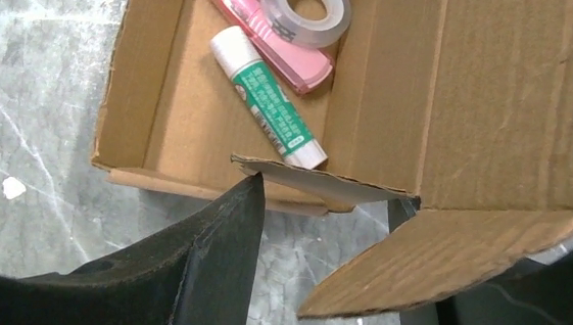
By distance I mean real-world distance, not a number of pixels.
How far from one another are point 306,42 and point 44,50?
0.13m

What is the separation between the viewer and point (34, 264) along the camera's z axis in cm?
22.4

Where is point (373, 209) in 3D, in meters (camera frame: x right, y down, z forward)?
(0.048, 0.025, 0.242)

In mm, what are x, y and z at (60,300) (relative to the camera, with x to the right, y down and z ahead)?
(-22, 14, 48)

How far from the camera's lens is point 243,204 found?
12.2 cm

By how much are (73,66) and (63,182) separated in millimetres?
58

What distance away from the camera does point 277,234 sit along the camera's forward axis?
0.24m

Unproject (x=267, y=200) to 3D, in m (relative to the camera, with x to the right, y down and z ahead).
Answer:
(-0.008, 0.017, 0.200)

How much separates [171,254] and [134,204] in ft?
0.50

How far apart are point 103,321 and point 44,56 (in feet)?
0.71

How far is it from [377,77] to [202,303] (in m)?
0.13

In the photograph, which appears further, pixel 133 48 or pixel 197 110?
pixel 197 110

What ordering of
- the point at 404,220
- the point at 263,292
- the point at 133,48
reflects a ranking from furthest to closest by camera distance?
the point at 263,292
the point at 133,48
the point at 404,220

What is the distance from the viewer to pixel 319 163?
223 millimetres

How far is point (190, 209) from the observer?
23.3cm

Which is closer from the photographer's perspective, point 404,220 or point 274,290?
point 404,220

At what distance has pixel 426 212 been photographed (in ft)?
0.35

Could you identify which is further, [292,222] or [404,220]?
[292,222]

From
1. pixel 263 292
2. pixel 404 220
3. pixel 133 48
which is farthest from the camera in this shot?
pixel 263 292

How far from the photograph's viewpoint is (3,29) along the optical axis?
23.3 cm

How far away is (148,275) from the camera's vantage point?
7.4 centimetres

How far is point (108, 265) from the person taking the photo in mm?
83

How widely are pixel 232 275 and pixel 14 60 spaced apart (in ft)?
0.61
